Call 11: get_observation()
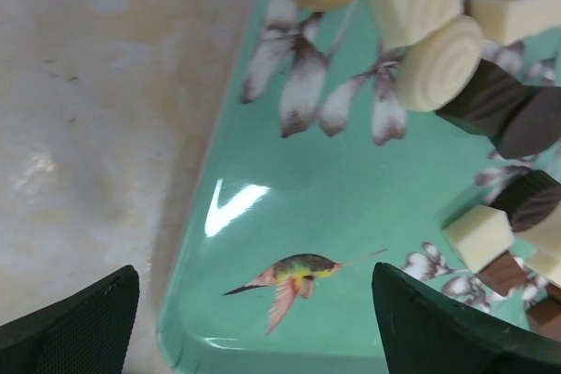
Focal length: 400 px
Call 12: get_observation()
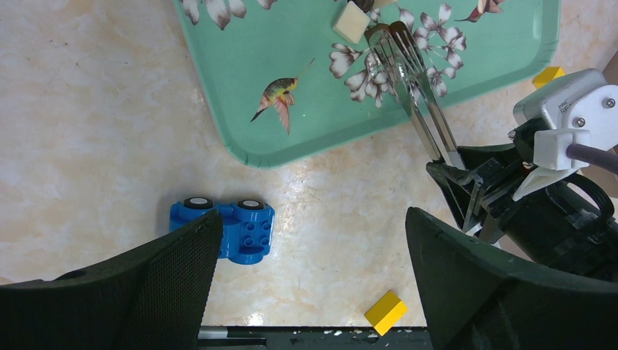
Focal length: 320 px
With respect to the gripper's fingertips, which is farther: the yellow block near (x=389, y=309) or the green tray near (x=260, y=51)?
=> the yellow block
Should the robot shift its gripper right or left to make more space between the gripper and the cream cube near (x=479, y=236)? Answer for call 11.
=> left
